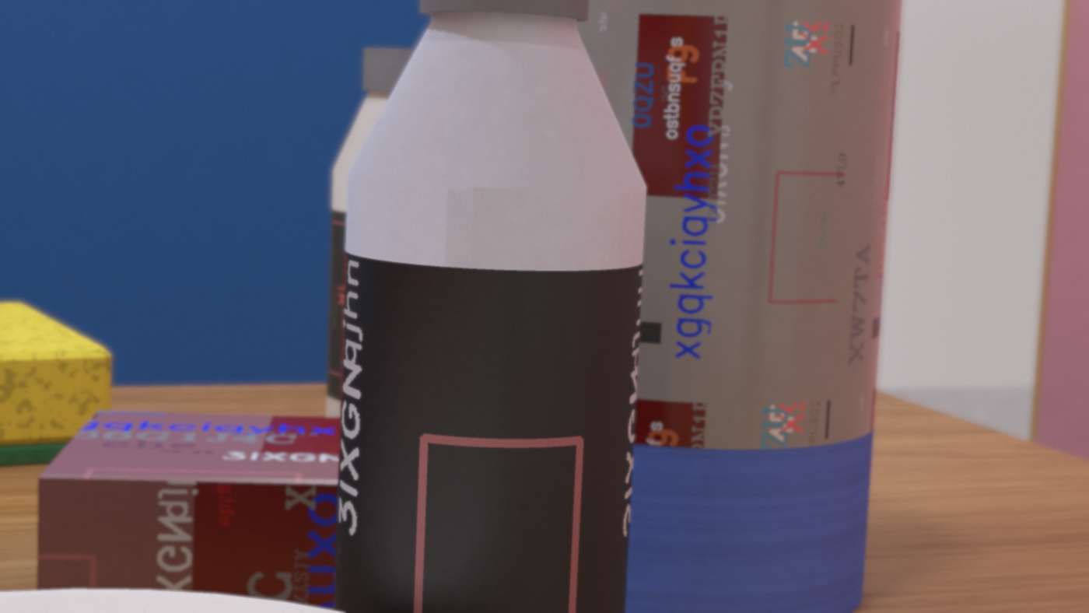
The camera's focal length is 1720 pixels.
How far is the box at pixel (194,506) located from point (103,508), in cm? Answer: 1.9 cm
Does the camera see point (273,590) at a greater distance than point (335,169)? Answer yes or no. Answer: No
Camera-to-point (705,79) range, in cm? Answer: 34.6 cm
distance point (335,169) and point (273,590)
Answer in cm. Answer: 19.7 cm
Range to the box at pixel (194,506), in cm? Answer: 35.9 cm
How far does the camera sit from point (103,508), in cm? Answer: 35.7 cm
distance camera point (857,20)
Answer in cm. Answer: 35.6 cm
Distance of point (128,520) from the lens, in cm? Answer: 35.8 cm
